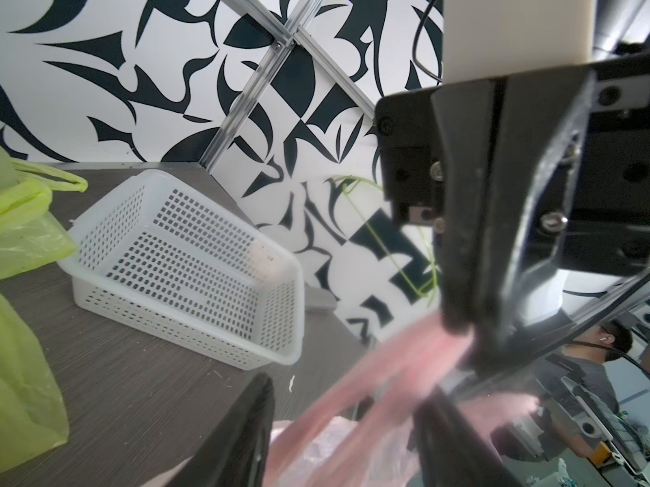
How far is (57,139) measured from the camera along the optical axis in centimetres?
50.7

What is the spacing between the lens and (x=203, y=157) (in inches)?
33.89

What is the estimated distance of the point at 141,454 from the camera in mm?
340

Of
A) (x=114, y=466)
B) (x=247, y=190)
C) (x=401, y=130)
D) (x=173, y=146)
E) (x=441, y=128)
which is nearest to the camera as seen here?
(x=441, y=128)

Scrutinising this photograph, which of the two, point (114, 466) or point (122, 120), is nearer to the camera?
point (114, 466)

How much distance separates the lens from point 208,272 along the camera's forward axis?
579mm

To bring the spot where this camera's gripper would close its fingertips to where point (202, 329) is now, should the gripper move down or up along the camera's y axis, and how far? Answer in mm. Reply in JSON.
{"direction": "down", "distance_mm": 60}

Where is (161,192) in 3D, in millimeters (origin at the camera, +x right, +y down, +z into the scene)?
(-304, -90, 520)

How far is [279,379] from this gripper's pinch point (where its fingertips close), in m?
0.490

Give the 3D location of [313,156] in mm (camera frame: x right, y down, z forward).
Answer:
(-30, -237, 780)

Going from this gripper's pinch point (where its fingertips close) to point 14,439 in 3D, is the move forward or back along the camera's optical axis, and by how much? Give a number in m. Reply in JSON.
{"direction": "forward", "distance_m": 0.159}

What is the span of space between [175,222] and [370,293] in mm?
549

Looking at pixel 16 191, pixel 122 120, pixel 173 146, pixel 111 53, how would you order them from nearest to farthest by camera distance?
pixel 16 191, pixel 111 53, pixel 122 120, pixel 173 146

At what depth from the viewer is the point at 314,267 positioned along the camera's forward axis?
0.865 meters

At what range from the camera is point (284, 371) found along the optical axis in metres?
0.558

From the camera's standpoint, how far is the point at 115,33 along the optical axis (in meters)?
0.452

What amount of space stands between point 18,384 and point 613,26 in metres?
0.465

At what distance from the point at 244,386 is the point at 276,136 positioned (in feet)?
2.008

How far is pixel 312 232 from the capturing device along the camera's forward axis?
839 millimetres

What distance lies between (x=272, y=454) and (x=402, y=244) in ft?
2.295

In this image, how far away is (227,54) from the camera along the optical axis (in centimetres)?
64.6

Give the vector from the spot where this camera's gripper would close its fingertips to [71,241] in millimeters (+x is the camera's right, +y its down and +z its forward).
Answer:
(-256, -49, 187)

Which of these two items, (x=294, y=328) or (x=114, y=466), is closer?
(x=114, y=466)

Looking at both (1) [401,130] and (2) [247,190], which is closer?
(1) [401,130]

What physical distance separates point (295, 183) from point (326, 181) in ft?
0.322

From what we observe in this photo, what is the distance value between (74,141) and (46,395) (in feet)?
1.490

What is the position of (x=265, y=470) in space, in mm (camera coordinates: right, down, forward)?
(-20, 73, 97)
